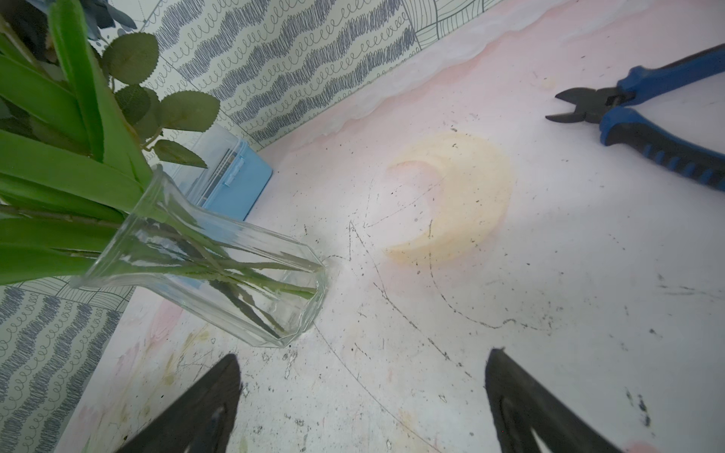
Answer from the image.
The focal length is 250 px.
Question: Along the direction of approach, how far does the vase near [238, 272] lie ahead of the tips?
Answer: ~12.0 cm

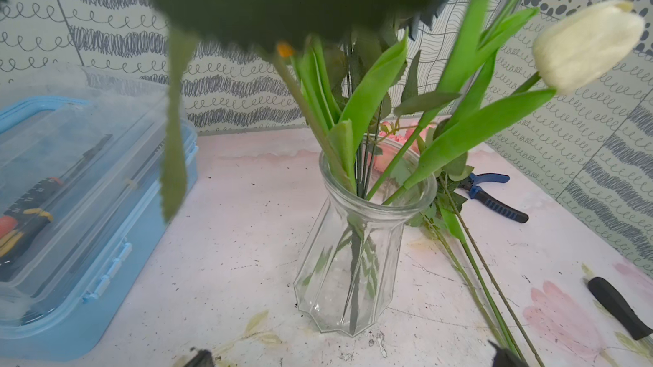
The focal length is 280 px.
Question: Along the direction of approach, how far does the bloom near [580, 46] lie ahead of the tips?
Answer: ~9.7 cm

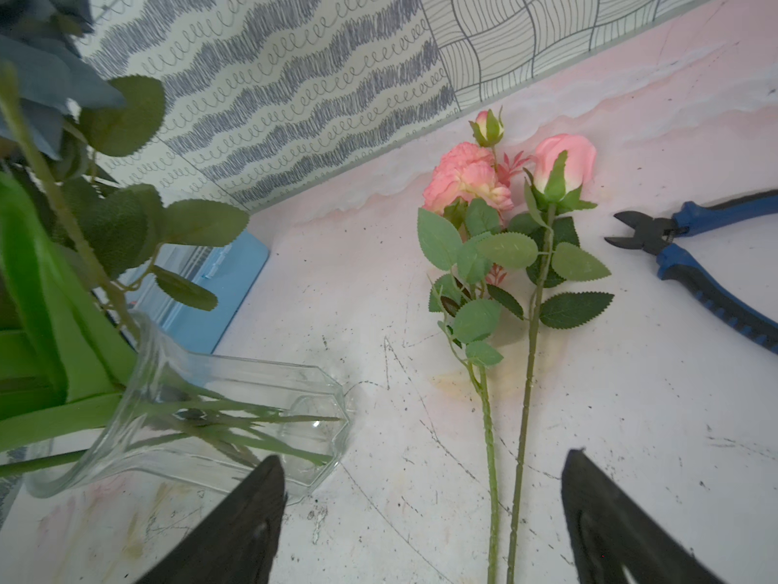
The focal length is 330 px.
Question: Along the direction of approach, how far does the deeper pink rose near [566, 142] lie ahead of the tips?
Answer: ~23.2 cm

